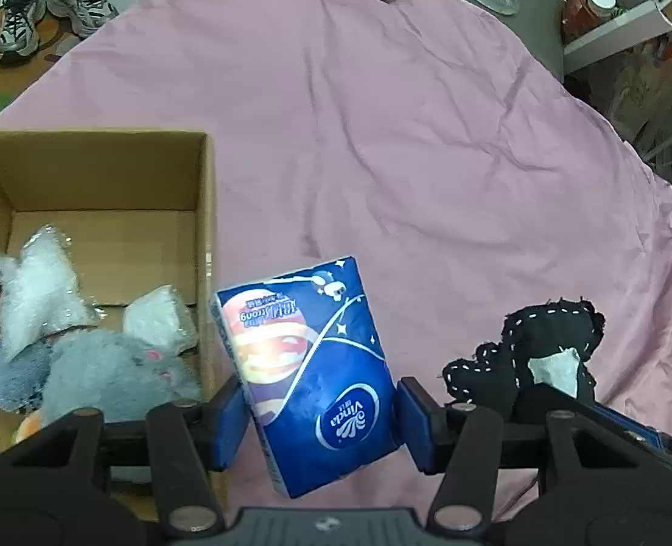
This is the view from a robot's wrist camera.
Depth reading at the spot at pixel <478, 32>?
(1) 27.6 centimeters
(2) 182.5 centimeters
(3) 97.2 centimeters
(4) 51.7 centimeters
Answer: (4) 51.7 centimeters
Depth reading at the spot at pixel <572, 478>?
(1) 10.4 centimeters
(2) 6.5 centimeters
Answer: (2) 6.5 centimeters
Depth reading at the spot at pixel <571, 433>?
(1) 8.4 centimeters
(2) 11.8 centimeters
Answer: (1) 8.4 centimeters
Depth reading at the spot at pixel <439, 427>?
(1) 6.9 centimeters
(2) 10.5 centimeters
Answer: (2) 10.5 centimeters
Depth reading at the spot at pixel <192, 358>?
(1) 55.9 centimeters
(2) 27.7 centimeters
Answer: (2) 27.7 centimeters
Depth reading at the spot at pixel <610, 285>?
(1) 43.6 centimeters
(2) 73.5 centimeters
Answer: (1) 43.6 centimeters
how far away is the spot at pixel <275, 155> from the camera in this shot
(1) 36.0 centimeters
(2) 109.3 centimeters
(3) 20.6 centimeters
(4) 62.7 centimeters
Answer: (1) 36.0 centimeters
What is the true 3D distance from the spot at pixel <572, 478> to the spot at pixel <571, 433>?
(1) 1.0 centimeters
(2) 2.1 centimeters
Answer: (2) 2.1 centimeters
